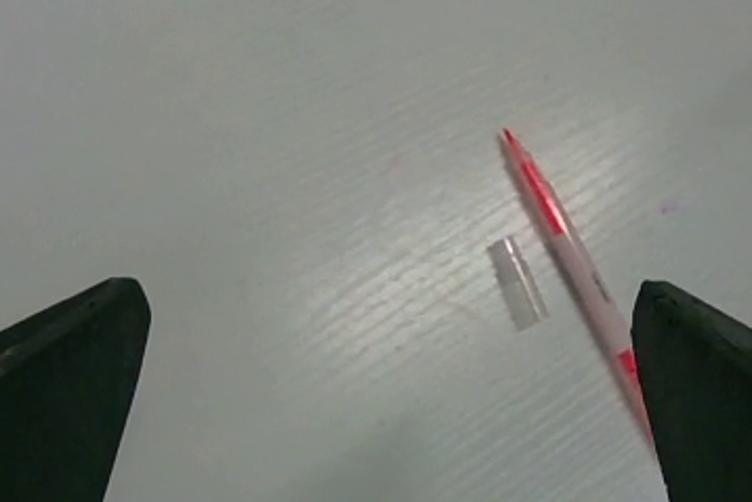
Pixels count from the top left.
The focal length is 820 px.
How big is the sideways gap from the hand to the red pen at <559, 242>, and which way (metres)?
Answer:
The arm's lateral step to align the jaws with the red pen at <559, 242> is 0.059 metres to the right.
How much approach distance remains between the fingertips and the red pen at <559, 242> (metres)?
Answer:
The axial distance from the jaws to the red pen at <559, 242> is 0.100 metres.
